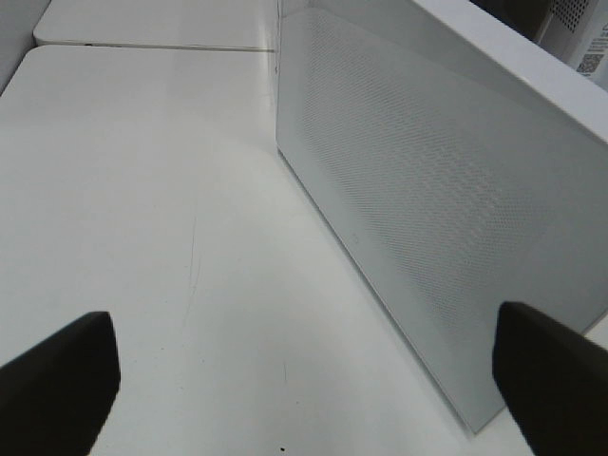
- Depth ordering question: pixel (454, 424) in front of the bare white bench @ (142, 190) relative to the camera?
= yep
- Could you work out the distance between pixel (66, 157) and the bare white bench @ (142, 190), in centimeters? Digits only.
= 10.5
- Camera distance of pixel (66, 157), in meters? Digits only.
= 0.540
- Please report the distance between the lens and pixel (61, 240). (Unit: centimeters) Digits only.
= 46.5
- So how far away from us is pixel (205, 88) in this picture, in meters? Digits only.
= 0.640
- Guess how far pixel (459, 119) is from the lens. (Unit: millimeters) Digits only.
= 275
